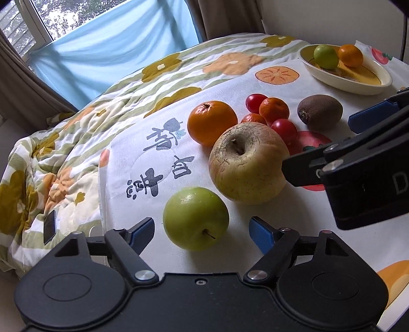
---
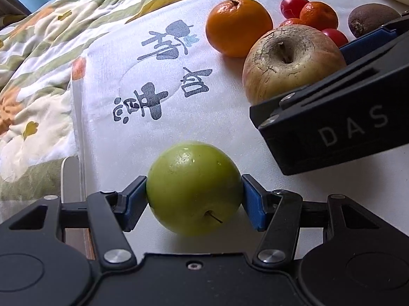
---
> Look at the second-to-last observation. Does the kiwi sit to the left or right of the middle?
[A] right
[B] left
[A] right
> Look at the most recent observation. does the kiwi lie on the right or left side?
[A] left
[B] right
[B] right
